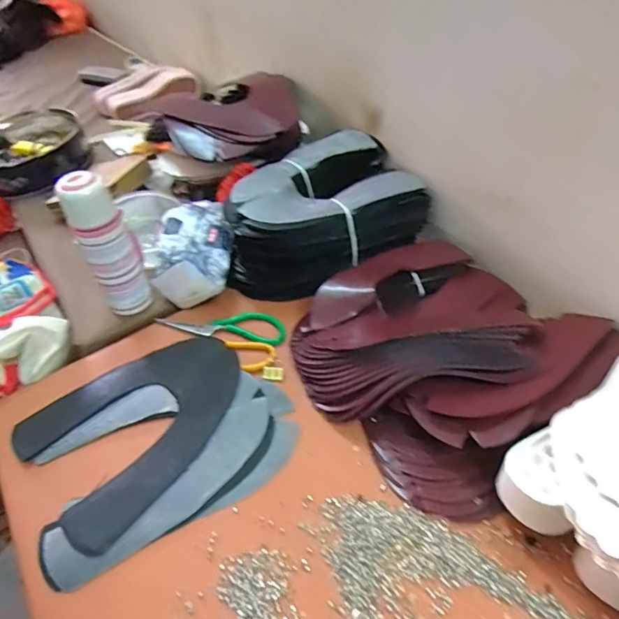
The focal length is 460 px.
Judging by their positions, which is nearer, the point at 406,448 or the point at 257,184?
the point at 406,448

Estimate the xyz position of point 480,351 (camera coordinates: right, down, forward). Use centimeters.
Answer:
(19.7, 4.9, 53.4)

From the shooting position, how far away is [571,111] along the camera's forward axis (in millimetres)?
573

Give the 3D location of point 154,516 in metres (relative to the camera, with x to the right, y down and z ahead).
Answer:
(-0.166, 0.222, 0.497)

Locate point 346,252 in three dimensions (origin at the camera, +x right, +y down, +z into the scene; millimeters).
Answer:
(56, -85, 689)

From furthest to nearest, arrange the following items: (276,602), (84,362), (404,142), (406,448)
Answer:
(404,142)
(84,362)
(406,448)
(276,602)

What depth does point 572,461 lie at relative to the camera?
0.405 metres

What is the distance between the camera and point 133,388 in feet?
1.991

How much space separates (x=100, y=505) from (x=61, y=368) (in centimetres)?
22.5

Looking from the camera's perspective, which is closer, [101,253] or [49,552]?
[49,552]

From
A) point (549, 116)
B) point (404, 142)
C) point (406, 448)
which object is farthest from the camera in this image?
point (404, 142)

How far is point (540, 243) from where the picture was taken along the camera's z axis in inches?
25.30

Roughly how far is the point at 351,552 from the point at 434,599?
3.38 inches

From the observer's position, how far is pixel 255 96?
0.798 metres

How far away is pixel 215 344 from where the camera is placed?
64.5 cm

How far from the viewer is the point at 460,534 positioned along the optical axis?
469mm

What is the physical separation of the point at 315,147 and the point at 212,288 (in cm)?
29.3

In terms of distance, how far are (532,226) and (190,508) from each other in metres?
0.569

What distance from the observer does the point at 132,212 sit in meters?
0.808

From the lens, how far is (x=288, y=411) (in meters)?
0.582

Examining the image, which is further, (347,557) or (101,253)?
(101,253)

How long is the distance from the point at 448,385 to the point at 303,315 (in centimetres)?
24.2

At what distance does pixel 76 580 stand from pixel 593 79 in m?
0.786
